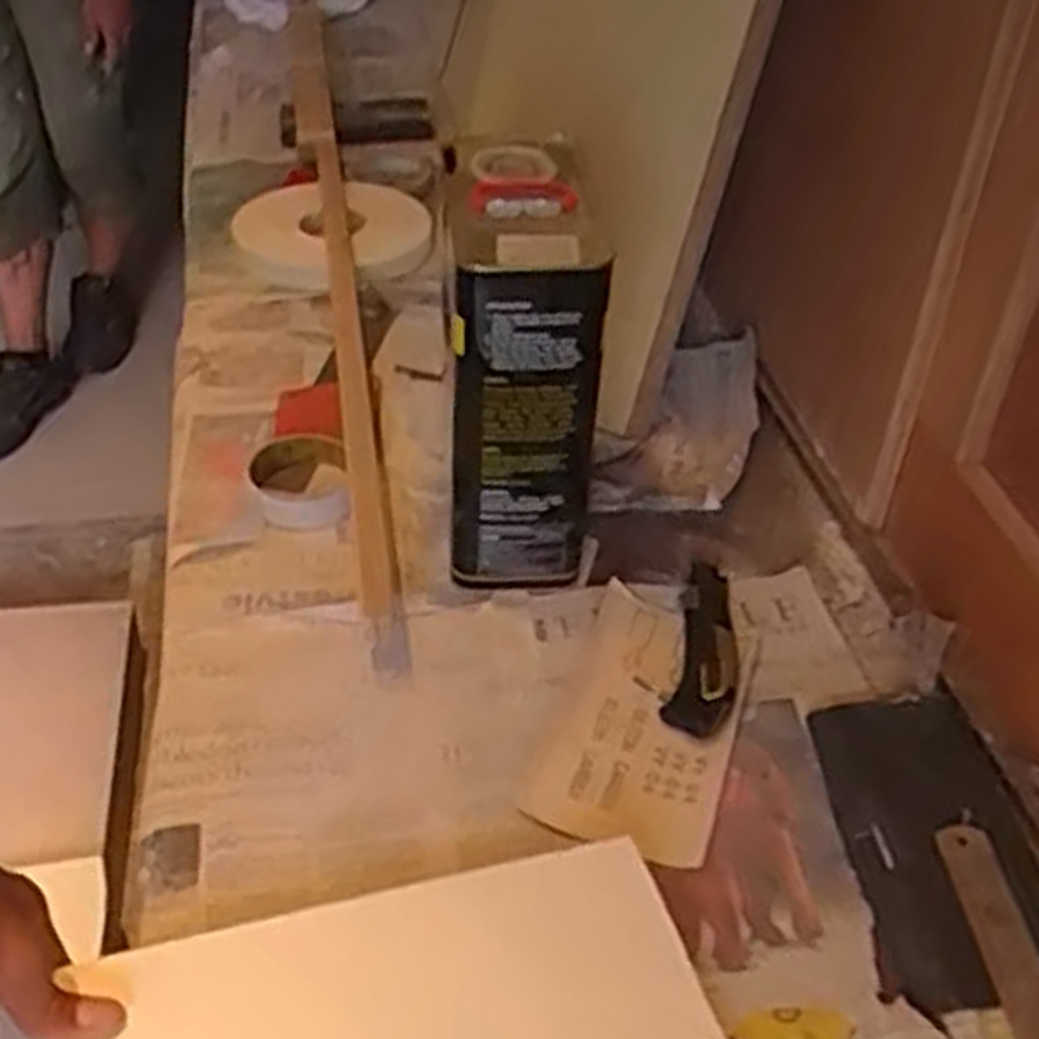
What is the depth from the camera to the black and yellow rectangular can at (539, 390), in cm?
78.6
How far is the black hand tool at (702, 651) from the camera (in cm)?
76.1
